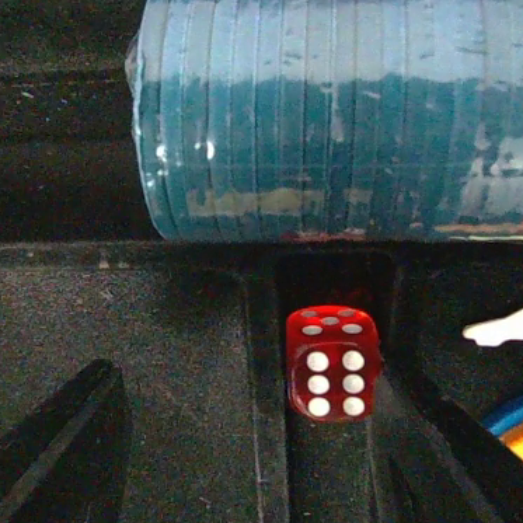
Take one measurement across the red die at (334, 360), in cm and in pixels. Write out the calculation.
Real span ≈ 2.0 cm
Endpoints: (334, 306), (334, 421)
Span in the image = 421 - 306 = 115 px
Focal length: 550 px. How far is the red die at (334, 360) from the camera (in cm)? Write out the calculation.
Distance from the camera = focal length · real span / span in the image = 550 · 2.0 / 115 = 9.6 cm
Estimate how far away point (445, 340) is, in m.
0.11
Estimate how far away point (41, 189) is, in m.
0.10
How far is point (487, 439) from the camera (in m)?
0.06
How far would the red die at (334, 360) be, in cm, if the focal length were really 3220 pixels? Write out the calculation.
Distance from the camera = focal length · real span / span in the image = 3220 · 2.0 / 115 = 56.0 cm
